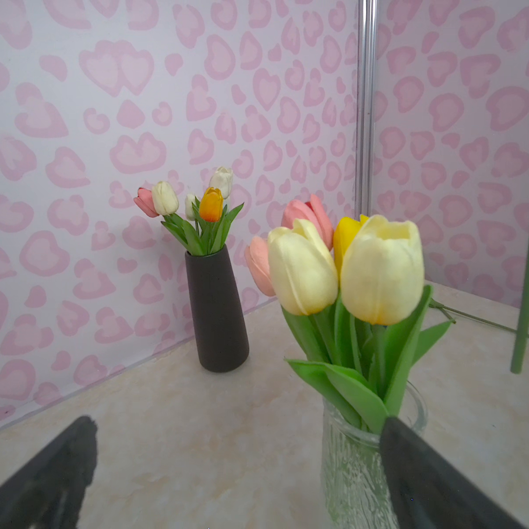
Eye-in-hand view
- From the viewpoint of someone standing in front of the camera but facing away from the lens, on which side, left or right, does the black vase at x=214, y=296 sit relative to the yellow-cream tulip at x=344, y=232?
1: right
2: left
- 2: left
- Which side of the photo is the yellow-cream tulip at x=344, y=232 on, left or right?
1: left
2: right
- 2: right
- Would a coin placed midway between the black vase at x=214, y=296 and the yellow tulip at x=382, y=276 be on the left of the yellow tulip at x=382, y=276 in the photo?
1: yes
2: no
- 1: yes
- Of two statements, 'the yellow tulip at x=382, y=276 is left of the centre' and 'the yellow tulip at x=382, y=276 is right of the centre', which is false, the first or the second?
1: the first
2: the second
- 1: the first
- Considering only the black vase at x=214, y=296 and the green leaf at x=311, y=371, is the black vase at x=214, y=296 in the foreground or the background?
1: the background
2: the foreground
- 1: the background
